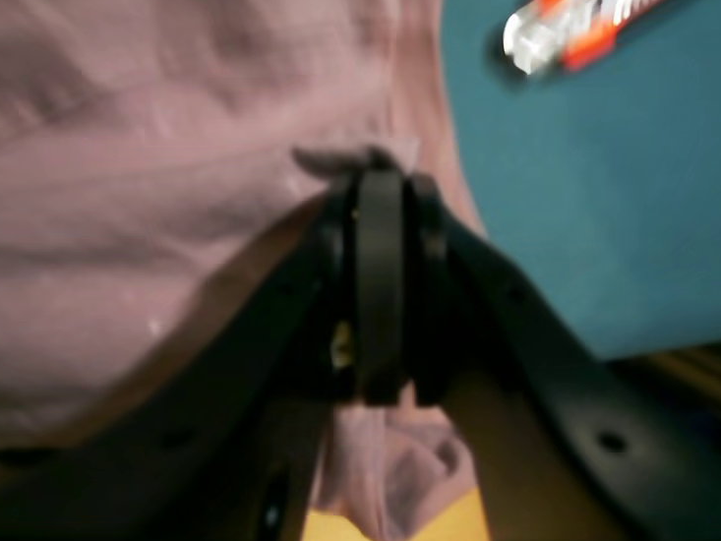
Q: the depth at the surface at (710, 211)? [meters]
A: 0.213 m.
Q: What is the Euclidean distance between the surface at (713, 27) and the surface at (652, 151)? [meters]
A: 0.055 m.
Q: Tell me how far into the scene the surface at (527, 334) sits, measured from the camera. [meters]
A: 0.071 m.
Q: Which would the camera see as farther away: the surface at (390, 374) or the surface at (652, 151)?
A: The surface at (652, 151).
